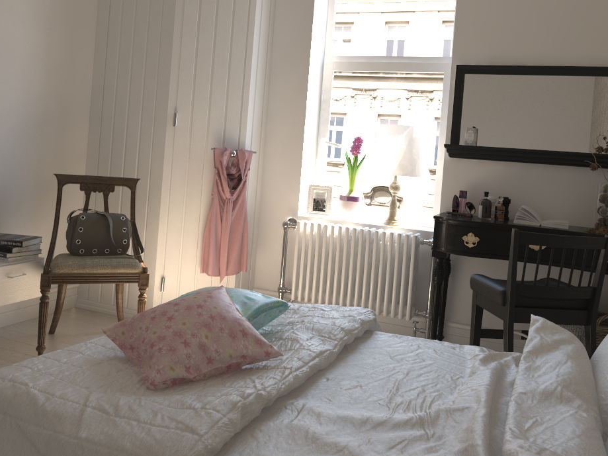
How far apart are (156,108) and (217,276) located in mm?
1146

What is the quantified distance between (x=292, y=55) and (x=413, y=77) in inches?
33.3

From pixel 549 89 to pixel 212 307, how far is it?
259 centimetres

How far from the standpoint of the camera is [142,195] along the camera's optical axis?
3.68 meters

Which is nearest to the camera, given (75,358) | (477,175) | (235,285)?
(75,358)

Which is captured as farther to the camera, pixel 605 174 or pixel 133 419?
pixel 605 174

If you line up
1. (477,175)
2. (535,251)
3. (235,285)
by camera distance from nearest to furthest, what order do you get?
(535,251) → (477,175) → (235,285)

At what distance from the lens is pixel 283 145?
3.99 m

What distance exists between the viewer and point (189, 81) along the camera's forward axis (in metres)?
3.59

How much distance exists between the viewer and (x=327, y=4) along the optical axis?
13.2ft

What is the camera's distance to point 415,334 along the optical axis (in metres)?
3.65

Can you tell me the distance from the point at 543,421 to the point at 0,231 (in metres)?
2.99

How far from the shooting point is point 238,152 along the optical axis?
3.74 m

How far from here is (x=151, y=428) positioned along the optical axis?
1235 millimetres

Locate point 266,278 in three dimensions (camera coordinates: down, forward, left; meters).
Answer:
(0.34, 4.12, 0.26)

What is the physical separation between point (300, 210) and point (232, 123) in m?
0.76

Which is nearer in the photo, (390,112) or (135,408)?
(135,408)

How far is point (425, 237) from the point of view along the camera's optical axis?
3.68 m

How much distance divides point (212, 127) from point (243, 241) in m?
0.77

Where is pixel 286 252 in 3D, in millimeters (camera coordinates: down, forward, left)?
(160, 3938, 119)

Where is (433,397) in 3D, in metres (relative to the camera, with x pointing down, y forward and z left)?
(0.45, 1.61, -0.34)

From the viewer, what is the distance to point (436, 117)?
3.83 meters

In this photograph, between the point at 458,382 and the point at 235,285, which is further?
the point at 235,285
